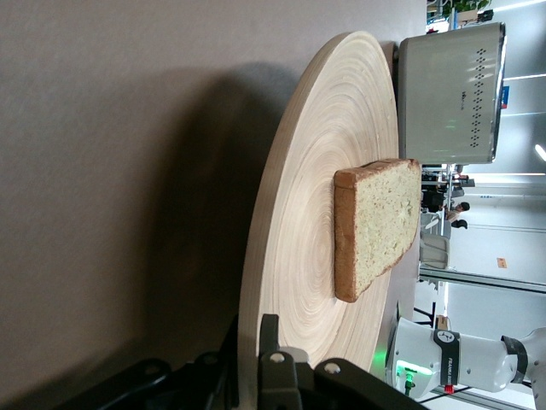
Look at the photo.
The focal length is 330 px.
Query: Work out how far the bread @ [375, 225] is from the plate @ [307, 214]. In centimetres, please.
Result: Approximately 8.7 centimeters.
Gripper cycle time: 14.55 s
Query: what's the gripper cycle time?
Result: 14.55 s
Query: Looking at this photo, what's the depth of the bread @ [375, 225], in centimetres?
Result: Looks like 28.9 centimeters.
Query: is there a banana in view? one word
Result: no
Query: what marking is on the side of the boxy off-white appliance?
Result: rows of small dark dots
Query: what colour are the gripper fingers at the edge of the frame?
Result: black
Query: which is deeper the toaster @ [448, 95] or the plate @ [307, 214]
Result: I'd go with the toaster.
